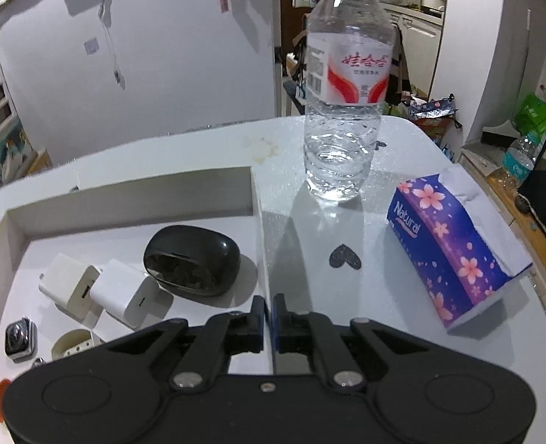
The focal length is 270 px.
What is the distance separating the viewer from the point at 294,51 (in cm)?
85.8

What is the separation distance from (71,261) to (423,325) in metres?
0.287

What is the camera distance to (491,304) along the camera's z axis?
0.158m

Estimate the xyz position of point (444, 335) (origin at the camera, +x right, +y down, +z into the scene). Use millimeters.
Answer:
(131, 85, 164)

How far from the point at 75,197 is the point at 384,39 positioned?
29.6 cm

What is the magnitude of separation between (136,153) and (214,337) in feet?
1.095

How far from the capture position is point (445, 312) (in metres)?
0.160

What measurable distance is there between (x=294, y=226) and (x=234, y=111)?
0.873 m

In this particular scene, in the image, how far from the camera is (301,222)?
0.243 metres

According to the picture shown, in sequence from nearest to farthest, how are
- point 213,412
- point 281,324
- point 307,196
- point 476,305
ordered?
1. point 213,412
2. point 281,324
3. point 476,305
4. point 307,196

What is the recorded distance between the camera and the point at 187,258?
0.184 meters

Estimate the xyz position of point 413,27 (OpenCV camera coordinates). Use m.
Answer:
(0.913, -1.277, 1.268)

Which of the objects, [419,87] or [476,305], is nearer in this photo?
[476,305]

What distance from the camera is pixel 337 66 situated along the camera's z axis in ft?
0.527

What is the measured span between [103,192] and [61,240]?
0.091 meters

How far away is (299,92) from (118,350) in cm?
104.8

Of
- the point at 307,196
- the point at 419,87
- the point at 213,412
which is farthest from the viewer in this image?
the point at 419,87

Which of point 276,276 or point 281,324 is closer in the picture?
point 281,324

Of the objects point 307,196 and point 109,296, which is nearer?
point 109,296

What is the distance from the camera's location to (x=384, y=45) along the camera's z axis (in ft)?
0.490

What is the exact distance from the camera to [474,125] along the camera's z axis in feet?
3.534

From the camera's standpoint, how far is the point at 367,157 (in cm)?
22.3

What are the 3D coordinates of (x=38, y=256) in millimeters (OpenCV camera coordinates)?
(-264, 36, 221)
